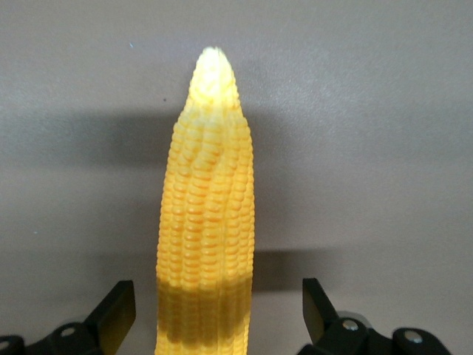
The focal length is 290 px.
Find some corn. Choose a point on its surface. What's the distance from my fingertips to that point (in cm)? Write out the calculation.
Where the fingertips would meet: pixel (219, 282), depth ≈ 16.4 cm
Corn: pixel (205, 245), depth ≈ 13.0 cm
Forward = object depth − fingertip depth = 13.0 − 16.4 = -3.4 cm
Right of the fingertips ≈ -0.4 cm
Down from the fingertips ≈ -2.9 cm
Distance = √(forward² + right² + down²) = √((-3.4)² + (-0.4)² + (-2.9)²) = 4.5 cm
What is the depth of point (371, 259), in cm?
17.6
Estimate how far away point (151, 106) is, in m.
0.157
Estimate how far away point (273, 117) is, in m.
0.158
